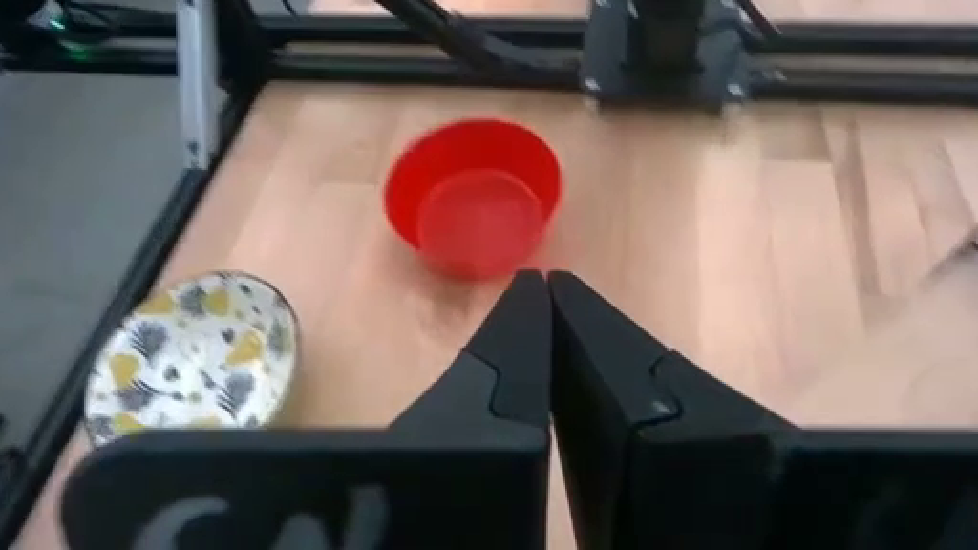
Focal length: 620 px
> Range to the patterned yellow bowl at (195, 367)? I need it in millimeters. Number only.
393
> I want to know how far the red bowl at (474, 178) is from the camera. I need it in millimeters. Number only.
475
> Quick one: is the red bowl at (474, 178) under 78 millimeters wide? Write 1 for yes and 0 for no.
0
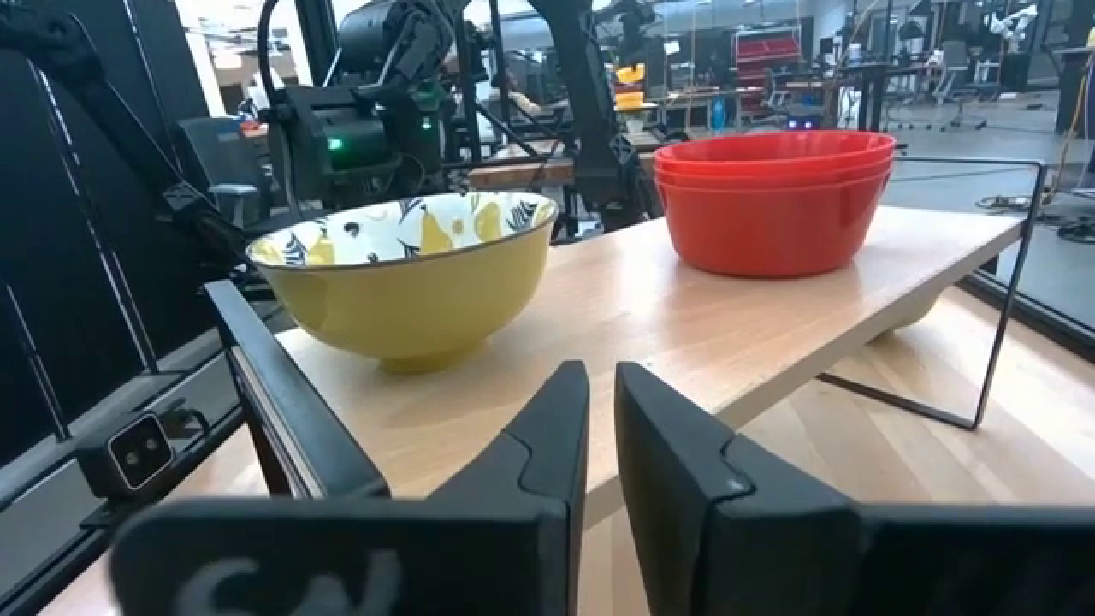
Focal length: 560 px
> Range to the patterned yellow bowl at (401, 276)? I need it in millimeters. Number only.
168
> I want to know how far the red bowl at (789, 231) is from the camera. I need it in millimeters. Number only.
259
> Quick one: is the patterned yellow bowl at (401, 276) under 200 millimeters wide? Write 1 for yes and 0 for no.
1
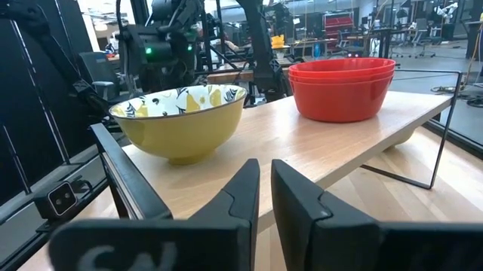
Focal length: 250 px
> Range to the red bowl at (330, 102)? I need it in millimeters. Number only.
266
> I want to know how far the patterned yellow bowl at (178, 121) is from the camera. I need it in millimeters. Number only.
168
